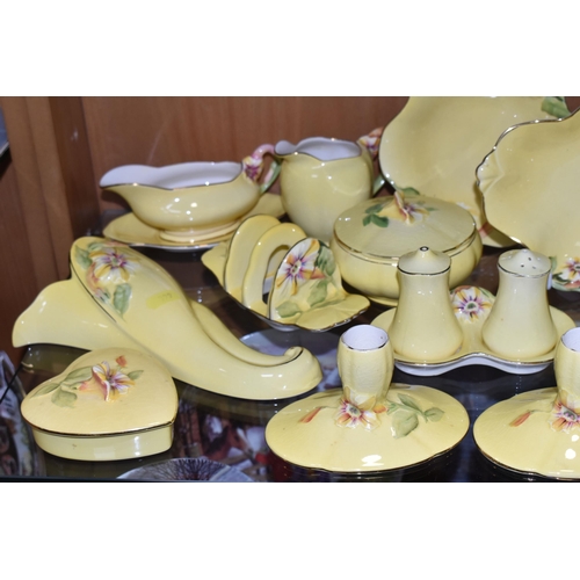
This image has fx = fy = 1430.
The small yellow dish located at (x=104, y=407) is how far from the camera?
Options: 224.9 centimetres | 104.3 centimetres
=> 104.3 centimetres
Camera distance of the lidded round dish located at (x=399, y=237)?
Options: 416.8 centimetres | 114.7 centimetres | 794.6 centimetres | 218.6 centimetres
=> 114.7 centimetres
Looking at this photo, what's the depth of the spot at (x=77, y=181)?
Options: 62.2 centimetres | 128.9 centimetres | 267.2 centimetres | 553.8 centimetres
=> 128.9 centimetres
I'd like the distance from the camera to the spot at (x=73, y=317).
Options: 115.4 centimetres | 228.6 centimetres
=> 115.4 centimetres
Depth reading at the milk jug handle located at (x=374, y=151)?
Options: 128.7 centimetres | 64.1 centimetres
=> 128.7 centimetres
